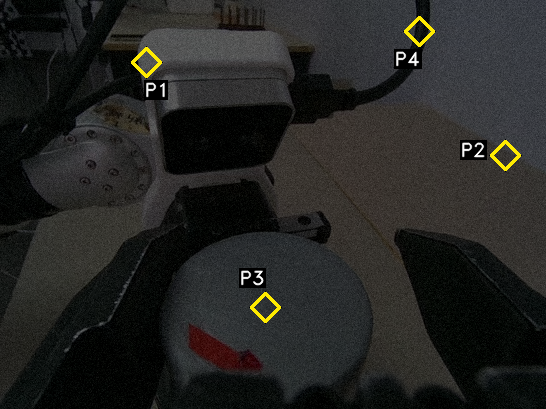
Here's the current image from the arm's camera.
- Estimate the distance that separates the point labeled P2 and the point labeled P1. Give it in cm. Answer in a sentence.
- The actual distance between the point labeled P2 and the point labeled P1 is close to 72.2 centimeters.
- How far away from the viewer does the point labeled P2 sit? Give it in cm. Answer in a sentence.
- In camera coordinates, the point labeled P2 has a depth of 63.2 centimeters.
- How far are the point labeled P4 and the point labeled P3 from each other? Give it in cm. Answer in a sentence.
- The distance from the point labeled P4 to the point labeled P3 is 11.8 centimeters.
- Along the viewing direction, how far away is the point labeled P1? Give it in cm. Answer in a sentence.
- The estimated depth of the point labeled P1 from the camera is 9.7 centimeters.
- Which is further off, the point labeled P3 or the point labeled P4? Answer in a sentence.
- From the camera's viewpoint, the farther of the point labeled P3 and the point labeled P4 is the point labeled P4.
